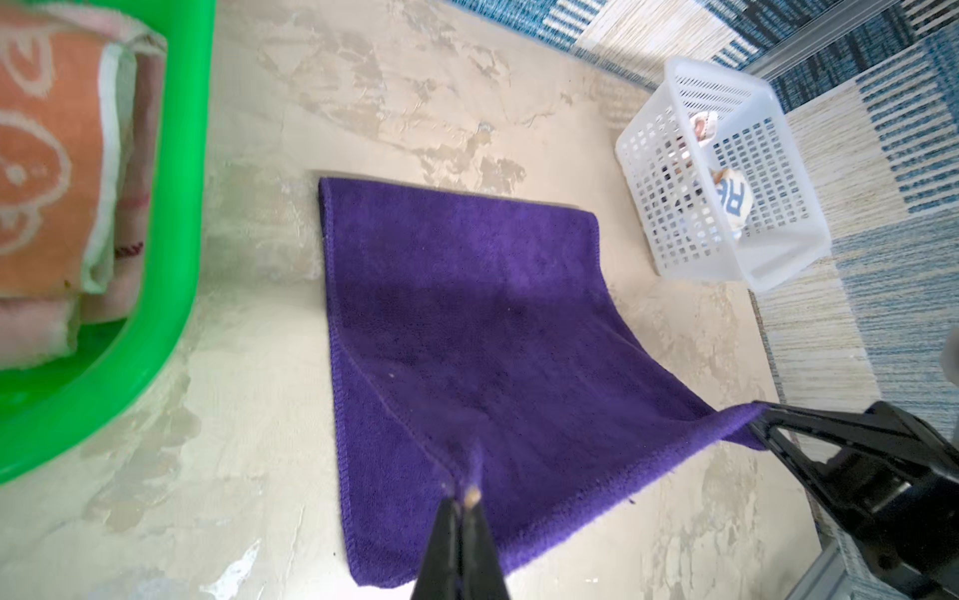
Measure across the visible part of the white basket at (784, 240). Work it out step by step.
Actual size: about 25.7 cm
Edges: (674, 58), (757, 290)
Apparent size = sqrt((757 - 674)^2 + (290 - 58)^2) = 246 px
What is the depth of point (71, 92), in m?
0.156
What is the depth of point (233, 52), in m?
0.252
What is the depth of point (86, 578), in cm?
16.3
